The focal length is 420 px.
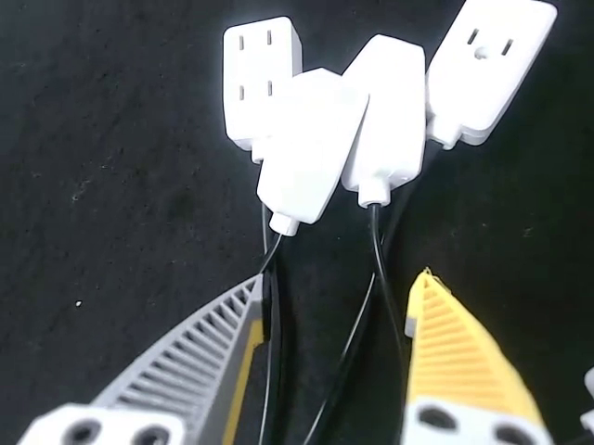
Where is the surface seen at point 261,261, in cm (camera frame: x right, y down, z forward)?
(-1.0, 1.8, 16.8)

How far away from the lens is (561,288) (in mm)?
138

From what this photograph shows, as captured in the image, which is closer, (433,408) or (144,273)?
(433,408)

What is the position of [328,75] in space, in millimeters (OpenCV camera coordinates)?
(14, -49, 145)

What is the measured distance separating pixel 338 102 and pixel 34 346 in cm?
16.4

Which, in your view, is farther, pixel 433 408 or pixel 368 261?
pixel 368 261

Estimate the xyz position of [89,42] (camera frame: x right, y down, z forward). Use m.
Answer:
(-0.108, -0.096, 0.232)

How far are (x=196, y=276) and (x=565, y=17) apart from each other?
0.179 metres

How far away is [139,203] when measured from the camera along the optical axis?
192 mm

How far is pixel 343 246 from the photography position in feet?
0.529

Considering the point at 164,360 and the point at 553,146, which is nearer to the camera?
the point at 164,360

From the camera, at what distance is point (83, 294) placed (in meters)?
0.186

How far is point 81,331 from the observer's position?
0.181 m

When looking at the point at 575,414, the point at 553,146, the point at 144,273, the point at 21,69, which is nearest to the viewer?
the point at 575,414

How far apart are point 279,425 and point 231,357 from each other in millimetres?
71

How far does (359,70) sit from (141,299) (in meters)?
0.126

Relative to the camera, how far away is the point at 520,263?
143 mm

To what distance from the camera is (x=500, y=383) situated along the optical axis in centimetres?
8.2

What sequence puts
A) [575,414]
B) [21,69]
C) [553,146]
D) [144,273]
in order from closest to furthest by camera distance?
[575,414], [553,146], [144,273], [21,69]

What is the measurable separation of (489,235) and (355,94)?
68mm

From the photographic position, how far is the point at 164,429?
0.231ft

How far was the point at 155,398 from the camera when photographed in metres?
0.080

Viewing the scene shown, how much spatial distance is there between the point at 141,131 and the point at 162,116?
0.013 metres
